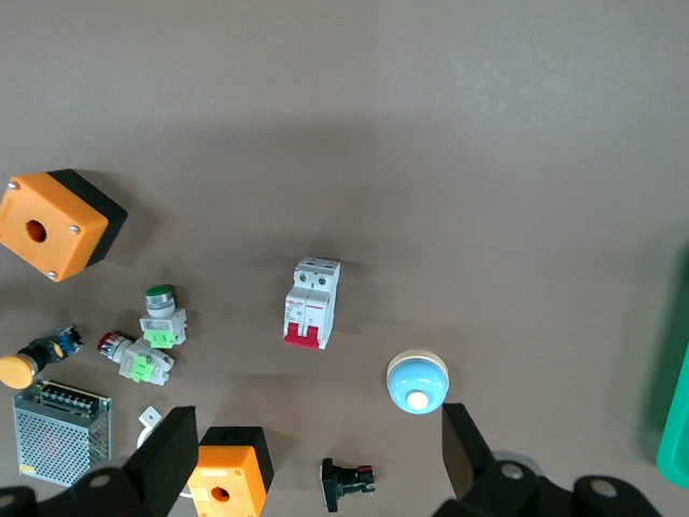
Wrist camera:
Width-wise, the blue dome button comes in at 6.2 cm.
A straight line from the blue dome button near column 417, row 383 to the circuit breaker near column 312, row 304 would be 13.6 cm long.
